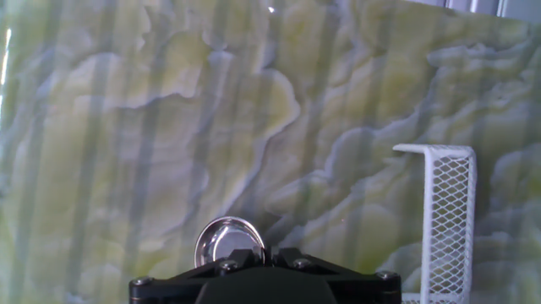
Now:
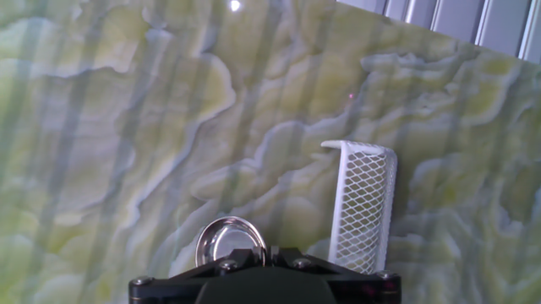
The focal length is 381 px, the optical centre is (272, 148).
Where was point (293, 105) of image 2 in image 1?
[360, 110]
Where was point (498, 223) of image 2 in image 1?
out of view
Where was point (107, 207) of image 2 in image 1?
[187, 229]
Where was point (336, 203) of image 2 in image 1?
[425, 211]
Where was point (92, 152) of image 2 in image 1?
[168, 177]
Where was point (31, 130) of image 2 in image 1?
[109, 162]
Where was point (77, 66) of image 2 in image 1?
[146, 96]
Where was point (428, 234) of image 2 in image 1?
[514, 230]
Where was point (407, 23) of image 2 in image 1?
[473, 12]
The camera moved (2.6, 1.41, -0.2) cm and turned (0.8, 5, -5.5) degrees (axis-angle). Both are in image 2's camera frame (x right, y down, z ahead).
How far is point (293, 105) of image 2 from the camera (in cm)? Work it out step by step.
Same point in image 1: (360, 110)
Lens distortion: small
With the camera's turn undone = (360, 110) rotated by (-0.8, -5, 5.5) degrees = (328, 123)
Shift in x = 328 - 293 = 35 px
Pixels from centre = 328 - 272 = 56 px
Depth = (focal length * move right - pixels from centre * move ahead) / shift = (381 * 2.6 - 56 * (-0.2)) / 35 = (990.6 - (-11.2)) / 35 = 1001.8 / 35 = 28.6 cm
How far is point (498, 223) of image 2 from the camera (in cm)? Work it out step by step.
Same point in image 1: out of view, so can't triangulate
Depth by eye ~ 30.9 cm
